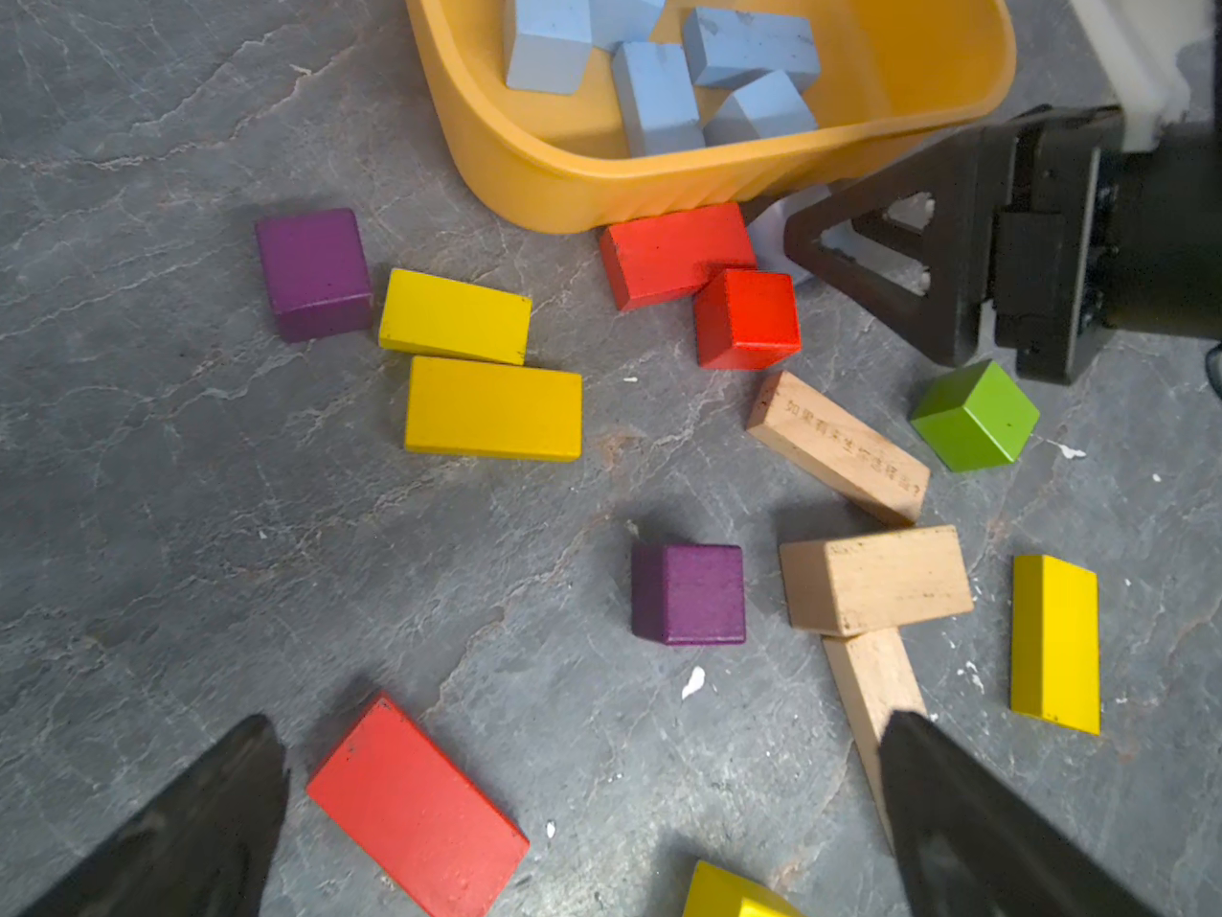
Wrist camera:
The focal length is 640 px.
To place the green cube at (979, 416) at the blue block at (653, 84), would a person move it down or up in the picture?
Answer: Up.
Right or left? Which way must the green cube at (979, 416) be moved for it to appear horizontally centred in the photo?
Answer: Left.
From the camera's view, does the blue block at (653, 84) sit to the right or to the left of the green cube at (979, 416)?
Answer: Left.
I need the purple cube at (685, 580) at the green cube at (979, 416). Do I move it left or right in the picture?
Answer: Right.
Does the purple cube at (685, 580) span more than 2 inches in width?
Answer: Nope.
For moving the green cube at (979, 416) to the purple cube at (685, 580), state the direction in the image: up or down.
Answer: Down.
